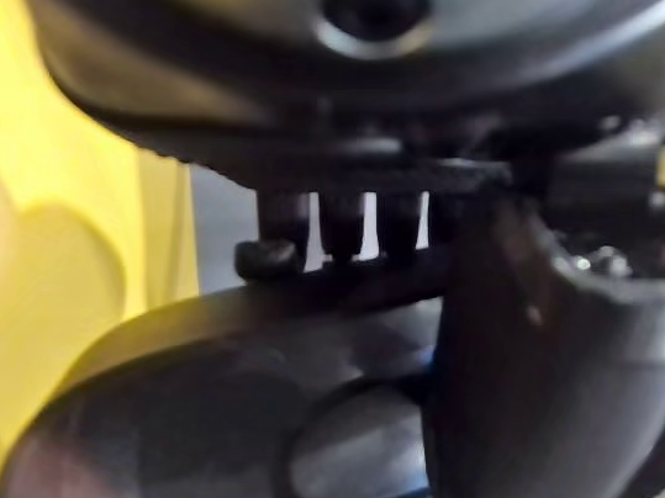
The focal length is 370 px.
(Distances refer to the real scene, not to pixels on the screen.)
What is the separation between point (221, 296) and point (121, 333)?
0.020 m

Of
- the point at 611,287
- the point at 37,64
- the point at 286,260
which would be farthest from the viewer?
the point at 37,64

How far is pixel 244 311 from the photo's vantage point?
3.16 inches

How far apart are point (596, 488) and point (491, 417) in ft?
0.067

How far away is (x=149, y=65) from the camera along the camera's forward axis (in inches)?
1.97

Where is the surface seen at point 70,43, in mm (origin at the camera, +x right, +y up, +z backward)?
(-31, 25, -50)

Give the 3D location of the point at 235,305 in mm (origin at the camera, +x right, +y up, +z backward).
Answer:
(-21, -12, -83)

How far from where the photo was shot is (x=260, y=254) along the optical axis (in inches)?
4.04

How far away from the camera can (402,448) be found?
76mm

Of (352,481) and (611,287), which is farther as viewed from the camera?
(352,481)

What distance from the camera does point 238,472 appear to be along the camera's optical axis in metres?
0.071

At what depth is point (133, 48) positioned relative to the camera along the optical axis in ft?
0.159

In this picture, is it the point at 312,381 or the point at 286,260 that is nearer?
the point at 312,381

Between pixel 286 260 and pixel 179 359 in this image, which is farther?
pixel 286 260

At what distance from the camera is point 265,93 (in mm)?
50

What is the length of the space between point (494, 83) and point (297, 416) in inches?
2.60

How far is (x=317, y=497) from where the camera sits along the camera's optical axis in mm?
76

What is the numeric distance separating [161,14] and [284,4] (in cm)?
1.4

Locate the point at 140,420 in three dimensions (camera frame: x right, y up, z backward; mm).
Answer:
(-34, -30, -68)

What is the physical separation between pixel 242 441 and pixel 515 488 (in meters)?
0.050

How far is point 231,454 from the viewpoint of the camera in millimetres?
71

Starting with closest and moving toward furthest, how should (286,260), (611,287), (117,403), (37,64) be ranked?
1. (611,287)
2. (117,403)
3. (286,260)
4. (37,64)

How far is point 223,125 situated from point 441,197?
0.204 feet
